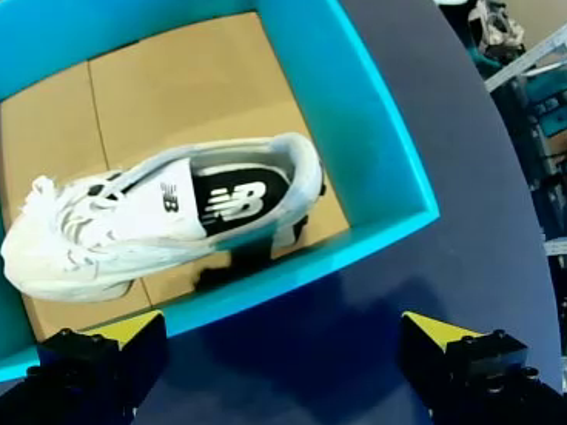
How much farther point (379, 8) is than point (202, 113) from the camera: 8.0 centimeters.
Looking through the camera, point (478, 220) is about 36.7 centimeters away.
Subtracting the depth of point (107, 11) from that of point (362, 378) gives 6.9 centimeters.
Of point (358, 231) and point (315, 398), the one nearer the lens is point (358, 231).
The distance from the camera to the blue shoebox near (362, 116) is 23.2 centimeters.
